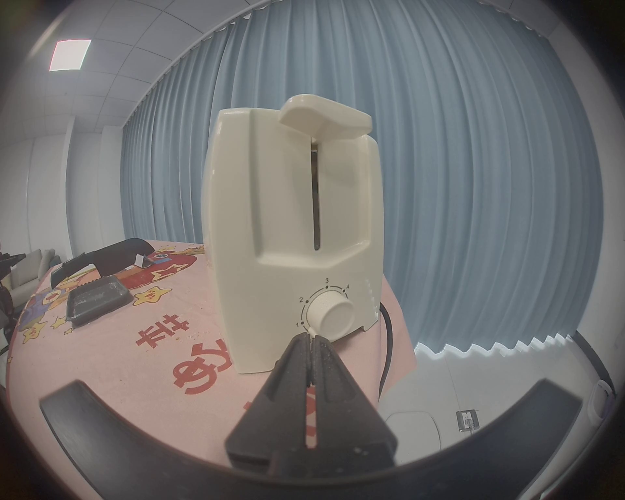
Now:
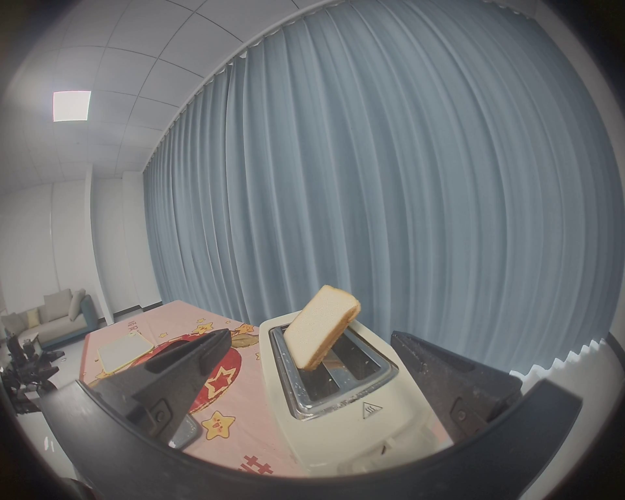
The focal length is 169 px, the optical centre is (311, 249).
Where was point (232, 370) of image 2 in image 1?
[184, 265]
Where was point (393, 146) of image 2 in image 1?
[371, 109]
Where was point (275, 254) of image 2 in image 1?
hidden
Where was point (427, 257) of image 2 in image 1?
[393, 211]
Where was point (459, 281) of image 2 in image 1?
[423, 239]
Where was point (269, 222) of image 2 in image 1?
hidden
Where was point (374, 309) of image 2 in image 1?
hidden
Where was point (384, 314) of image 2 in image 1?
hidden
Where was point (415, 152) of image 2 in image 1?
[391, 116]
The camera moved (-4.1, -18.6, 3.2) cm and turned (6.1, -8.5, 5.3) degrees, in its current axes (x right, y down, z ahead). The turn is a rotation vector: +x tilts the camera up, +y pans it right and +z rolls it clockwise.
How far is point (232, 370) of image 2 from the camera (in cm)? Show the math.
Match in image 1: (184, 265)
Lens distortion: too large to triangulate
Depth by eye ≈ 31.7 cm
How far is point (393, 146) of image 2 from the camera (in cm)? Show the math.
Match in image 1: (371, 109)
Lens distortion: too large to triangulate
Depth by eye ≈ 67.5 cm
